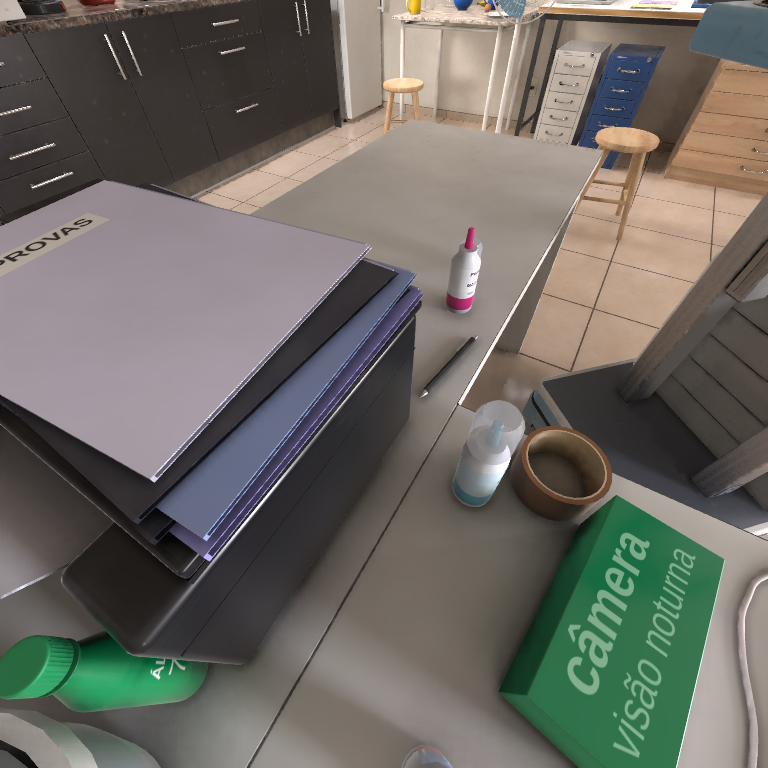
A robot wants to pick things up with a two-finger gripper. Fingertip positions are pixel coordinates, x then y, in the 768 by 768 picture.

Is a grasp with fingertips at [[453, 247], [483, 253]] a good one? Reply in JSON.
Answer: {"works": true}

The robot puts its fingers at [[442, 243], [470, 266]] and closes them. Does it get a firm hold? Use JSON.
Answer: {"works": false, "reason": "slips"}

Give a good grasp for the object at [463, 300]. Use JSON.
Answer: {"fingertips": [[451, 253], [485, 252]]}

